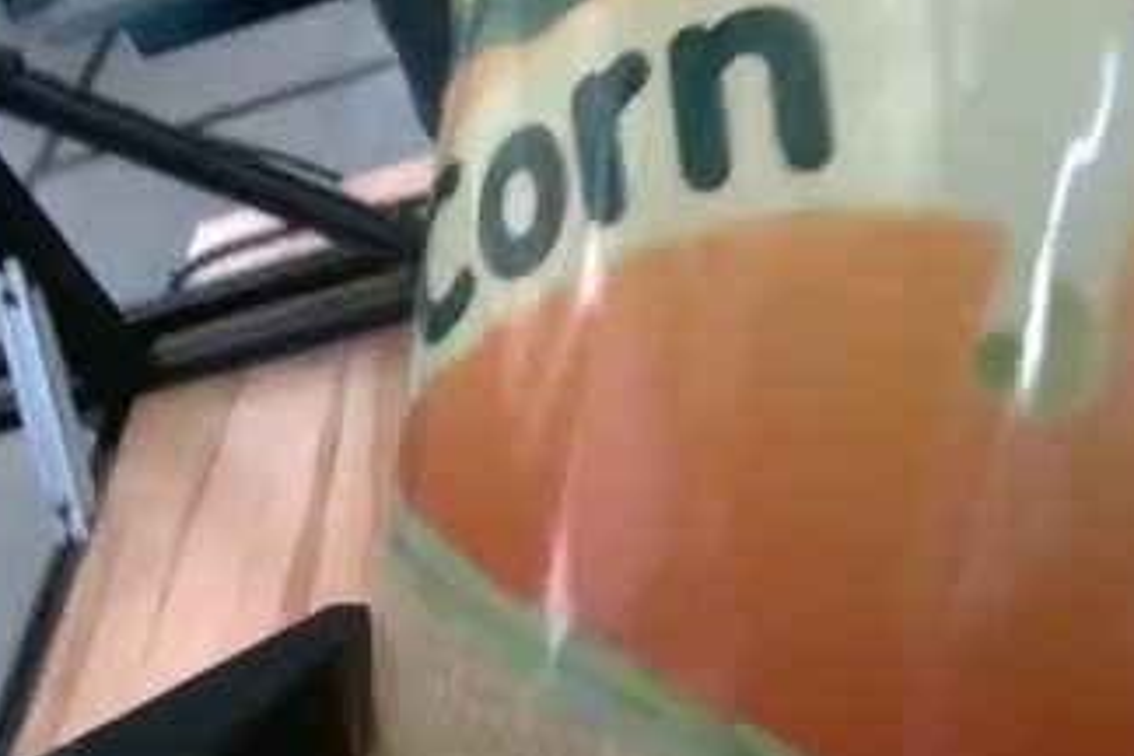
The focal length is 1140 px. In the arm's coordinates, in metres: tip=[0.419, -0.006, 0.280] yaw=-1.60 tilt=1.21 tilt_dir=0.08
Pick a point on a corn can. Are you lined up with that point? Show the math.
Corn can: pixel (859, 201)
Going straight down, the gripper lands at: (748, 659)
Offset right in the picture ~ 0.017 m
Offset up in the picture ~ -0.008 m, after correcting for the viewing angle (in raw pixels, the point is above the landing spot)
Picture right, in the arm's axes = (cos(yaw), sin(yaw)) = (cos(-1.60), sin(-1.60)) = (-0.029, -1.000)
Picture up, in the arm's axes = (-sin(yaw), cos(yaw)) = (1.000, -0.029)
Move = offset right * picture right + offset up * picture up = 0.017 * (-0.029, -1.000) + (-0.008) * (1.000, -0.029) = (-0.008, -0.017) m
New position = tip + move = (0.419, -0.006) + (-0.008, -0.017) = (0.411, -0.023) m
Length of the move = sqrt((-0.008)**2 + (-0.017)**2) = 0.019 m
Lined up (within 0.02 m)? 0.019 < 0.02, so yes
